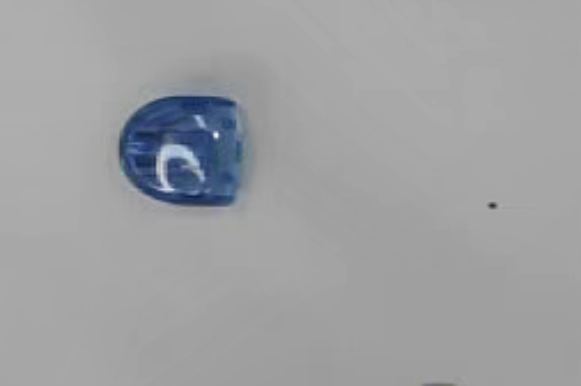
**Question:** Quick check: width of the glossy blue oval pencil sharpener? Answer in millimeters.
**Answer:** My estimate is 40mm.

